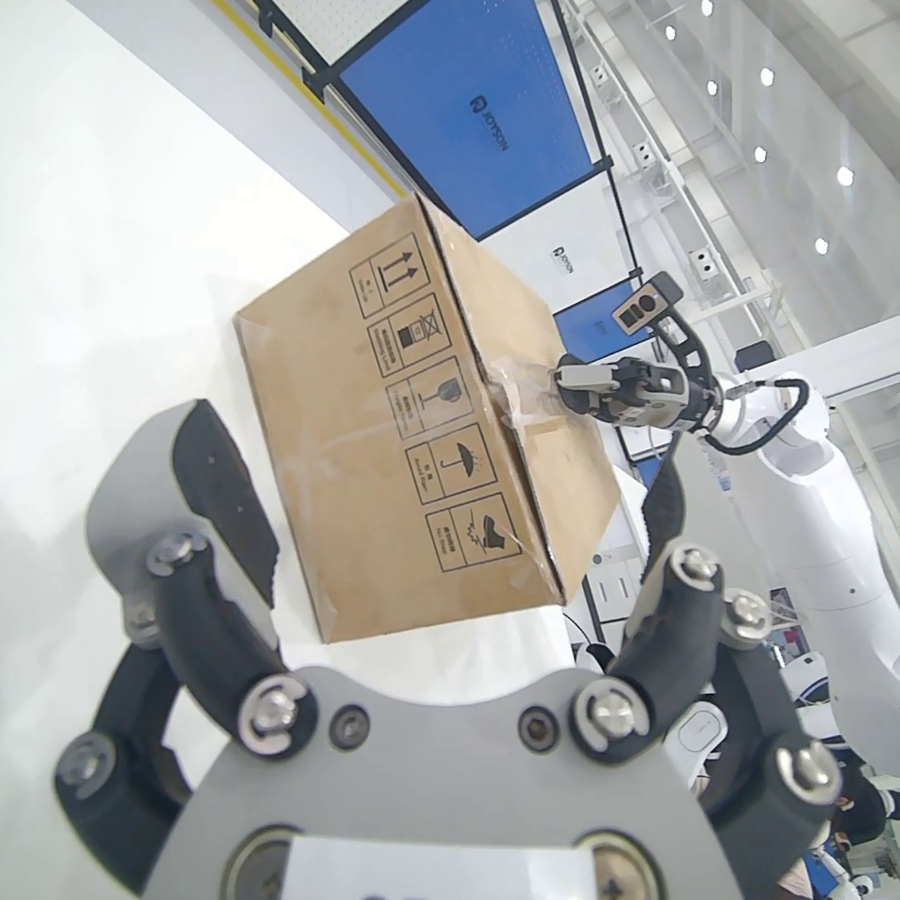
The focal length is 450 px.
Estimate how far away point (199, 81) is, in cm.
136.6
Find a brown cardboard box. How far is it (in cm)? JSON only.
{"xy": [393, 362], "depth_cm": 25.4}
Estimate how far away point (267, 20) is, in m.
1.828
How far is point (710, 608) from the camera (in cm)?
7.1
